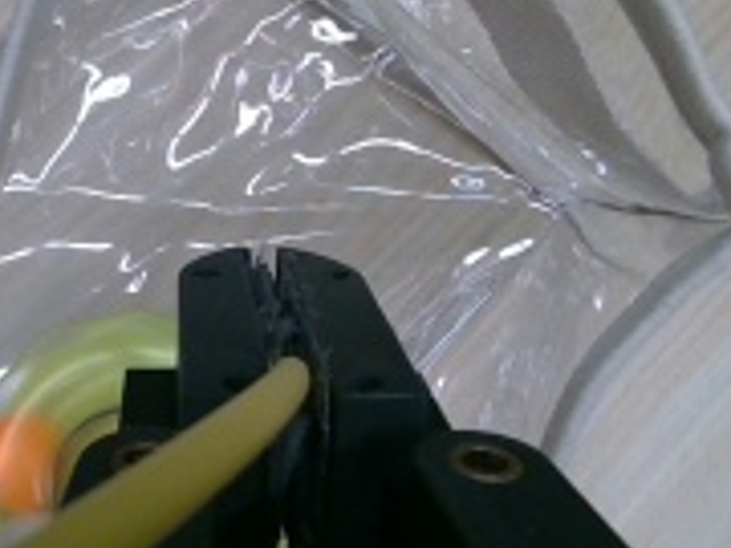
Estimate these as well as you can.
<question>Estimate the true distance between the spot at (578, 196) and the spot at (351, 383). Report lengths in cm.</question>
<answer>29.5</answer>
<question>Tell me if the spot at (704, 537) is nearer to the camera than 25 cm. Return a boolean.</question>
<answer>False</answer>
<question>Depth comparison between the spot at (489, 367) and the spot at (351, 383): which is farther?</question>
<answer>spot at (489, 367)</answer>
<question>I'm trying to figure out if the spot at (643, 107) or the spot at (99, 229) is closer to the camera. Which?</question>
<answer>spot at (99, 229)</answer>
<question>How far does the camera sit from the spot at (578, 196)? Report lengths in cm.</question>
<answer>36.5</answer>
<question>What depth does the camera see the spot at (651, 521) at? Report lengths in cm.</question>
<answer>34.1</answer>
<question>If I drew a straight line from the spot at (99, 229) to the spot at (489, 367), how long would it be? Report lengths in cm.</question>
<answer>15.4</answer>
